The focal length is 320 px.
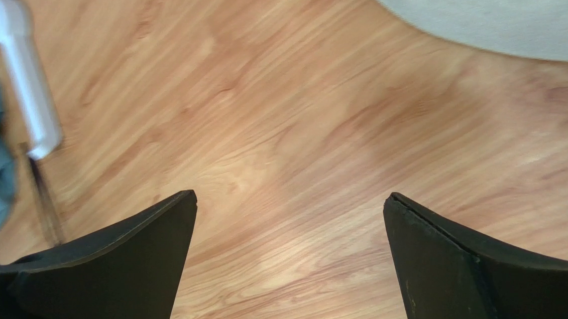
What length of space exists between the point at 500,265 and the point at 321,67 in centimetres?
20.5

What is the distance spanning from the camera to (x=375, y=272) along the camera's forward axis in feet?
0.813

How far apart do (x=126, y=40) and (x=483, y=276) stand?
379 millimetres

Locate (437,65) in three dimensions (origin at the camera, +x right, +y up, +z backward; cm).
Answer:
(10.0, 6.1, -21.0)

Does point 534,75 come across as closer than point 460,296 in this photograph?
No

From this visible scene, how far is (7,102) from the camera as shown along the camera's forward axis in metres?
0.482

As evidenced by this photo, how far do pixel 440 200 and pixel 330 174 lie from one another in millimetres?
82

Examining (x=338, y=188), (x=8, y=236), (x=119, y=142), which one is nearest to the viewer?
(x=338, y=188)

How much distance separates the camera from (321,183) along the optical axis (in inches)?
10.25

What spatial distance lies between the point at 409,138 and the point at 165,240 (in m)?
0.175

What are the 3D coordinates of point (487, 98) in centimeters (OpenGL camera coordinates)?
(12.7, 3.8, -19.9)

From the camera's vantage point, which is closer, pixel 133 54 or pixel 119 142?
pixel 133 54

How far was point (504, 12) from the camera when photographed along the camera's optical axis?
7.44 inches

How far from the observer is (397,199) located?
0.434ft

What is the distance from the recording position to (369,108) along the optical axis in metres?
0.234

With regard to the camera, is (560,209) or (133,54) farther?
(133,54)

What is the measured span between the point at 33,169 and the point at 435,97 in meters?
0.535

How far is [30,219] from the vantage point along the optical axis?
0.500 metres

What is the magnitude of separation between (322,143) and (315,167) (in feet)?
0.069

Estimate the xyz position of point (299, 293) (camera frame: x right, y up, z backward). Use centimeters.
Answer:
(1.4, -11.8, -28.4)

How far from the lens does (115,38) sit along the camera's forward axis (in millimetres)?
353

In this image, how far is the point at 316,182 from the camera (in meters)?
0.262

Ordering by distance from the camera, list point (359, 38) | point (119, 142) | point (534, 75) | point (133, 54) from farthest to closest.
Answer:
point (119, 142) → point (133, 54) → point (359, 38) → point (534, 75)
